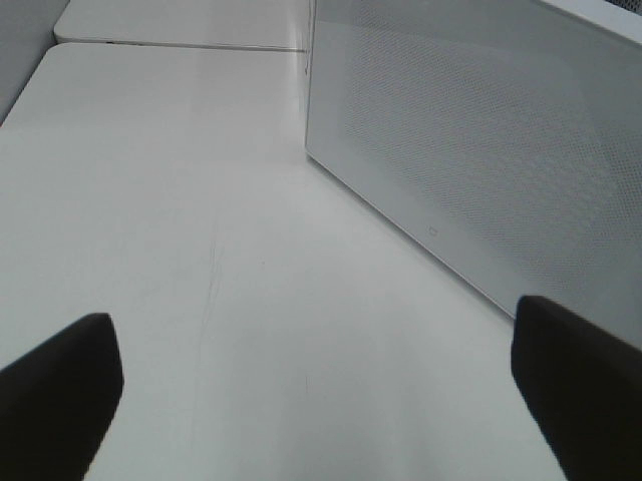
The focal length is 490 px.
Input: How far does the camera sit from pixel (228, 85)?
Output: 0.659m
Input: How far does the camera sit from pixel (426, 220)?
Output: 0.453m
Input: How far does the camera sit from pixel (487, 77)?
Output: 0.333m
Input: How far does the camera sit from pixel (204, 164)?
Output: 0.550m
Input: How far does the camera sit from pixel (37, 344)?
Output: 0.393m
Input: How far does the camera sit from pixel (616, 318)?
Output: 0.342m
